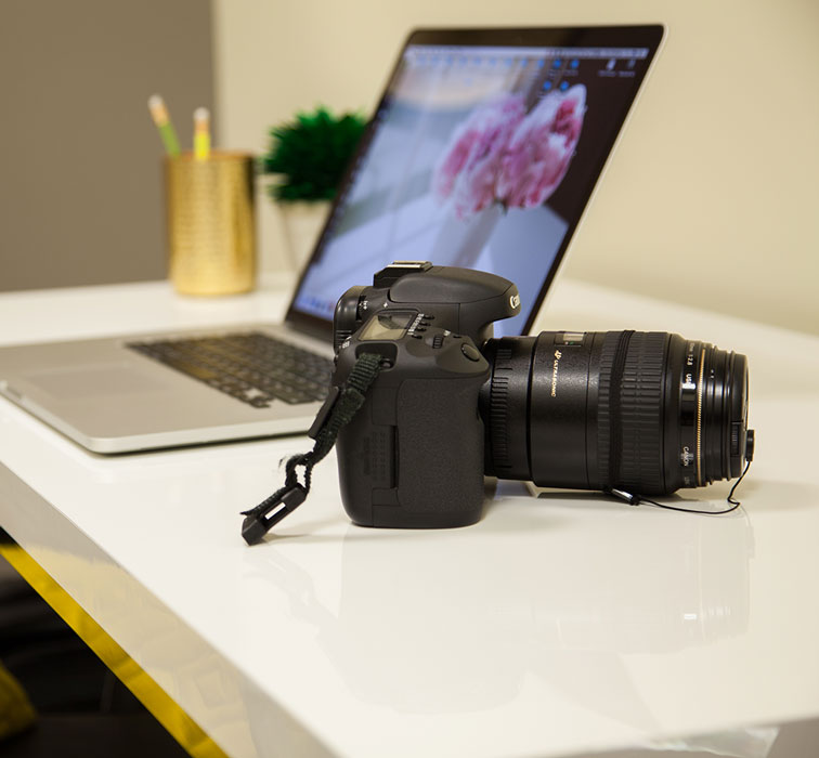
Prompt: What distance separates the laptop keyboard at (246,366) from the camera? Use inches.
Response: The camera is separated from the laptop keyboard at (246,366) by 45.1 in.

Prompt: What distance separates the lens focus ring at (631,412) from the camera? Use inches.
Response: The camera is separated from the lens focus ring at (631,412) by 33.9 in.

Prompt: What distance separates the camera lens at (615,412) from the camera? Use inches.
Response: The camera is separated from the camera lens at (615,412) by 34.0 in.

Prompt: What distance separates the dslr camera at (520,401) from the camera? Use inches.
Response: The camera is separated from the dslr camera at (520,401) by 34.6 in.

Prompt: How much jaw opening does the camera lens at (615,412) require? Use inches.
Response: The true width of the camera lens at (615,412) is 2.9 in.

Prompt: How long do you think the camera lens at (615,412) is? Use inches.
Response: The longest measurement of the camera lens at (615,412) is around 5.1 in.

